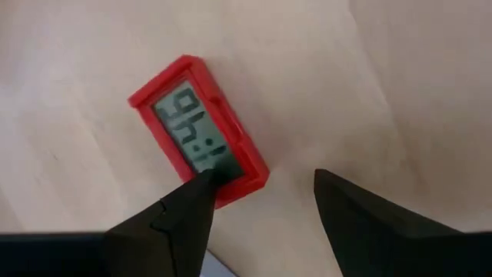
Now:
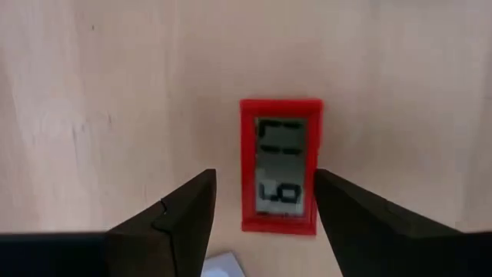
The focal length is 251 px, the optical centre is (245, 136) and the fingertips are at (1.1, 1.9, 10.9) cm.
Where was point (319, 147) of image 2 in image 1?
[221, 96]
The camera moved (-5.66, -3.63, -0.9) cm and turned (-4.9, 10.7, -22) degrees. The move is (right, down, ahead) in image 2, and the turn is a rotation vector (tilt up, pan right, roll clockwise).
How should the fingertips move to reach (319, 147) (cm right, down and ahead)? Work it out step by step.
Match in image 1: (221, 96)
Lens distortion: small
With the camera's turn undone = (221, 96) rotated by (4.9, -10.7, 22) degrees = (195, 57)
Parallax in x = 195 − 319 = -124 px
Pixels from centre = 195 − 245 = -50 px
Depth = (focal length × move right − pixels from centre × move ahead) ÷ parallax = (251 × (-5.66) − (-50) × (-0.9)) ÷ (-124) = (-1420.66 − 45) ÷ (-124) = -1465.66 ÷ (-124) = 11.8 cm
Right of the camera = (x − centre x) × depth ÷ focal length = (319 − 245) × 11.8 ÷ 251 = 3.5 cm
Down from the camera = (y − centre y) × depth ÷ focal length = (147 − 136) × 11.8 ÷ 251 = 0.5 cm
From the fingertips = (right, down, depth) − fingertips = (3.5, 0.5, 11.8) − (1.1, 1.9, 10.9) = (2.4, -1.4, 0.9) cm
If I closed now, would that point be between the fingertips? maybe
